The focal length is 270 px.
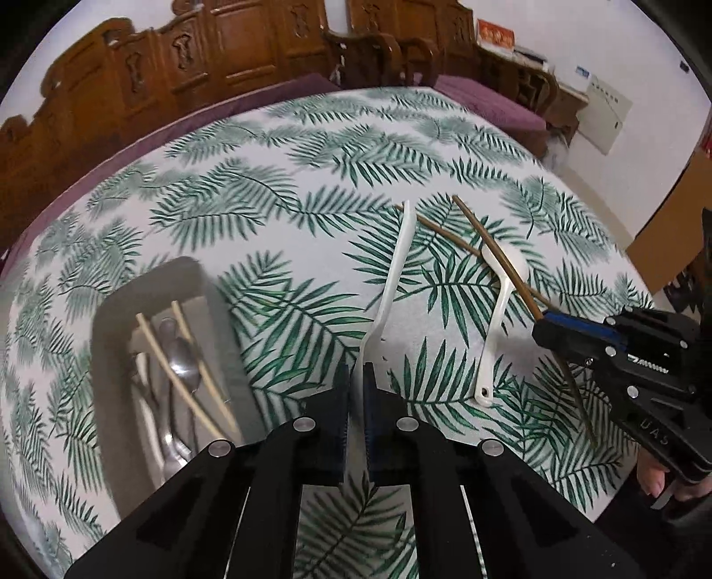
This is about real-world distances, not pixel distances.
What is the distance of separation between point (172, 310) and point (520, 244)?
1.195 ft

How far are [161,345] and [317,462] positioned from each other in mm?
203

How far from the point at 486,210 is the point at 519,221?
4.6 cm

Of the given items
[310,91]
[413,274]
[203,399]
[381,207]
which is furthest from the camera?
[310,91]

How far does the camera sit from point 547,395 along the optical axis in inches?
7.21

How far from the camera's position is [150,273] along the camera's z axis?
17.4 cm

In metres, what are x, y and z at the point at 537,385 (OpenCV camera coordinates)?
(0.154, 0.070, 0.187)

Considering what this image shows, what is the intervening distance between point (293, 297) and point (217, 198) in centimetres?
18.3

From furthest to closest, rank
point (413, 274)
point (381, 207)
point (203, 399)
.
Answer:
point (381, 207)
point (413, 274)
point (203, 399)

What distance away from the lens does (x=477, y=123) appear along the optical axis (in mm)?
421

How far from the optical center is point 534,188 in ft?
1.057

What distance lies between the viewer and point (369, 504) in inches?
5.84

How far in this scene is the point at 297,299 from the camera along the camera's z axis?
0.224m

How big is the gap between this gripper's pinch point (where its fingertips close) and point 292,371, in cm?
8.0

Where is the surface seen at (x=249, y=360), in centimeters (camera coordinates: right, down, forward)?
(-8.3, 4.5, 19.8)

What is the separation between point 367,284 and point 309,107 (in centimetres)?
42.3

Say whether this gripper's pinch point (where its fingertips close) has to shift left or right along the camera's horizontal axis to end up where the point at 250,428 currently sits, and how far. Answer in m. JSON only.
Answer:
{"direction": "left", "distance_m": 0.065}

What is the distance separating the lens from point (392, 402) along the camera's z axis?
9.3 centimetres

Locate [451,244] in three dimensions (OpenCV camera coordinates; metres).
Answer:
(0.095, -0.058, 0.257)

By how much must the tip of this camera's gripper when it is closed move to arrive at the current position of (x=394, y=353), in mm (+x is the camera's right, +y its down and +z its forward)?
(30, 3, 72)

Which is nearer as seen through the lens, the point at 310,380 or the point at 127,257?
the point at 310,380

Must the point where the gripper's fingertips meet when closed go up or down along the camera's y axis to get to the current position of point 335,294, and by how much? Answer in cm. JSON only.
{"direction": "up", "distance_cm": 4.2}

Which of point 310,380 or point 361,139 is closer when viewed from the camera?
point 310,380

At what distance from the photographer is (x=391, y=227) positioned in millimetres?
264

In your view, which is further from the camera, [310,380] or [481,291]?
[481,291]

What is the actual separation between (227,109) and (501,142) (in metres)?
0.878

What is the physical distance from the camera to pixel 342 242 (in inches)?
10.02
